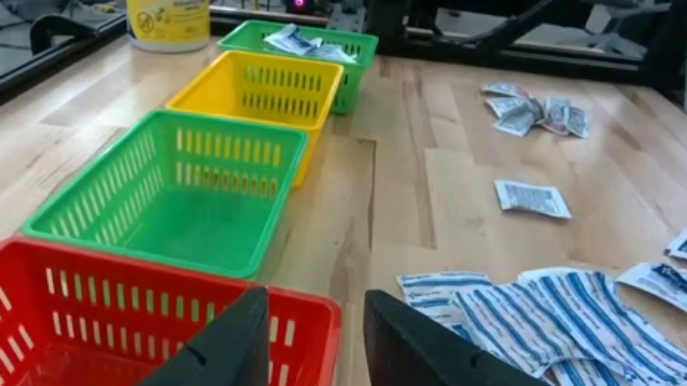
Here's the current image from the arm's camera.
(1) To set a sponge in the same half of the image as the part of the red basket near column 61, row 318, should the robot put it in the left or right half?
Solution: left
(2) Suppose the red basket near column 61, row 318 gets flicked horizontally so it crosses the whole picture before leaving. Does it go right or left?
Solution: right
